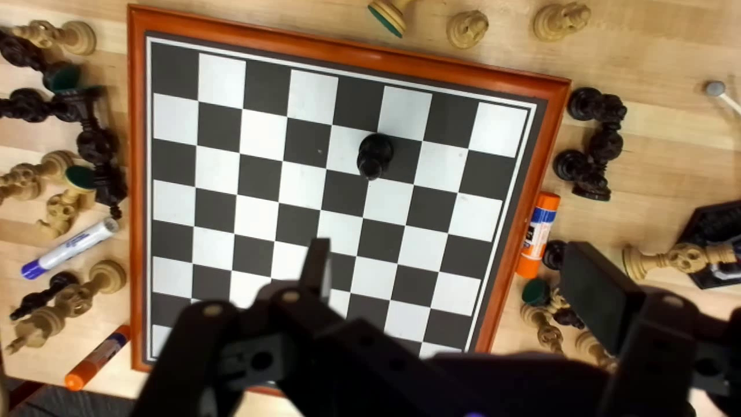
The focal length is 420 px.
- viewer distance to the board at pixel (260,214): 40 cm
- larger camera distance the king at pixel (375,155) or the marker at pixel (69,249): The marker
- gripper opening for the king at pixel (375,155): 3 cm
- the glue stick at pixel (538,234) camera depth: 38 cm
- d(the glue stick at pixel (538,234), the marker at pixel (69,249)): 46 cm
